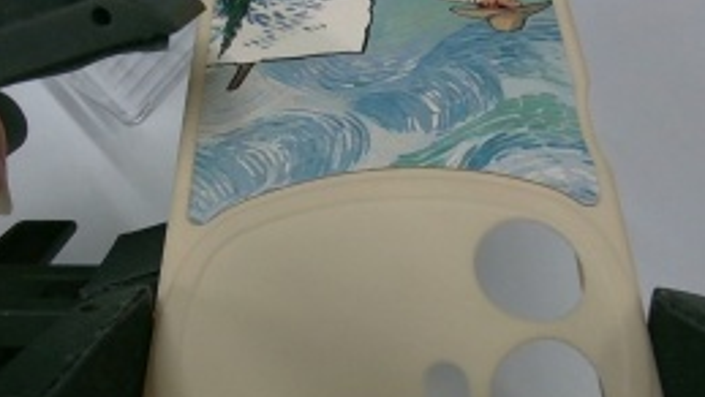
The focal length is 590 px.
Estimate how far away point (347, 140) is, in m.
0.092
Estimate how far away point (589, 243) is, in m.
0.086
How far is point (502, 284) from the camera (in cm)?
24.5
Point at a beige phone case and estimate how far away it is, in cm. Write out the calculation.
Pixel: (382, 145)
Edge pixels: (167, 254), (627, 254)
Size in pixels = 627 − 167 = 460 px
True size ≈ 6.8 cm
Distance = focal length × true size ÷ size in pixels = 590 × 6.8 ÷ 460 = 8.7 cm
